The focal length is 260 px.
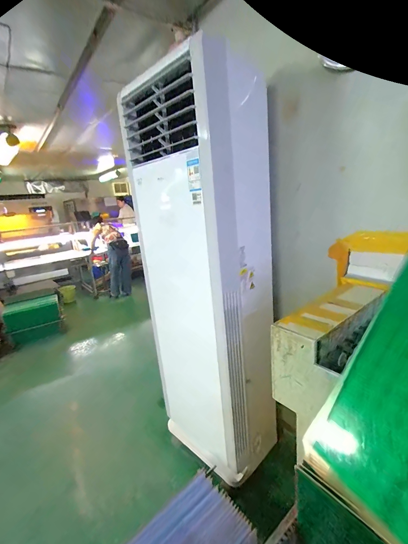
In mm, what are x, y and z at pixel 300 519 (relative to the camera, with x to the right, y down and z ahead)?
(275, 704, 747)

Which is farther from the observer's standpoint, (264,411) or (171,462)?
(171,462)

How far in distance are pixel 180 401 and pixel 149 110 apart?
172.0cm

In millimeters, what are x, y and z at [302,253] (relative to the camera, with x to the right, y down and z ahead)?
(599, -113, 1592)

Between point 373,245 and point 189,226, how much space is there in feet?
2.893

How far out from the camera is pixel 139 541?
0.969 meters

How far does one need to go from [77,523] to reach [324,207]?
84.53 inches

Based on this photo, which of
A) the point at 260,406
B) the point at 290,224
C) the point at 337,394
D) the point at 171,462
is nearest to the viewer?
the point at 337,394

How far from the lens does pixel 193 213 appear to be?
140.6 cm

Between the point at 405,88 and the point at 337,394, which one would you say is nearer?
the point at 337,394

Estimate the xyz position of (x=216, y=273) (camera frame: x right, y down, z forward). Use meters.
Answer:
(0.054, 0.007, 1.155)

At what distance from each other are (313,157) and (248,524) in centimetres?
165.0

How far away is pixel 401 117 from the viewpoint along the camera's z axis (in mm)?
1164

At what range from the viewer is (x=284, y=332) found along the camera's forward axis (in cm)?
78.8

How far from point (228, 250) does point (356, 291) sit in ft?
1.711

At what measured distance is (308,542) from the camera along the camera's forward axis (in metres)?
0.712

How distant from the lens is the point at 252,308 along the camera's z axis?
1.275 meters

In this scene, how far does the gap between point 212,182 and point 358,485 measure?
0.952 meters

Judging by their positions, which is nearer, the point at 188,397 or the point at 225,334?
the point at 225,334

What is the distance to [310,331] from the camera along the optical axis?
0.750 m

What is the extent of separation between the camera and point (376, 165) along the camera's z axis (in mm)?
1292

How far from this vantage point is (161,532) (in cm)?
99.3

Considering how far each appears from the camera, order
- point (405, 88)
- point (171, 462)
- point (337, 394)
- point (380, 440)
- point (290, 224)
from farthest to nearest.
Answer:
point (171, 462) > point (290, 224) > point (405, 88) > point (337, 394) > point (380, 440)
